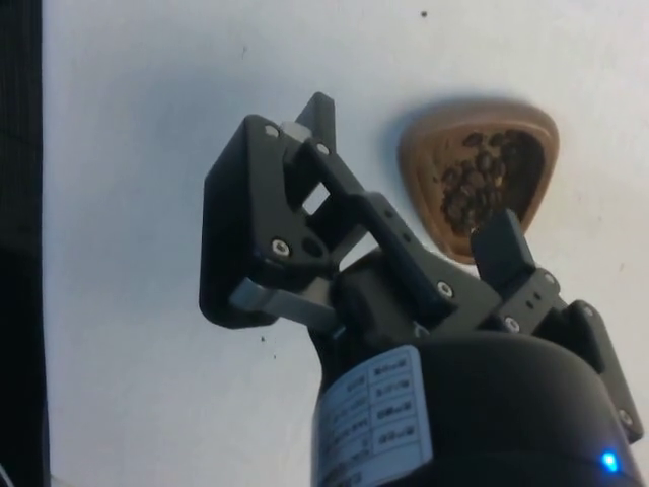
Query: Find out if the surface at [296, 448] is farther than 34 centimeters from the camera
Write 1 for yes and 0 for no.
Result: 1
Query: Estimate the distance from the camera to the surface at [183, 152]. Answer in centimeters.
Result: 34.1 centimeters
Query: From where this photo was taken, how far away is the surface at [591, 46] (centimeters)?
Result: 28.7 centimeters
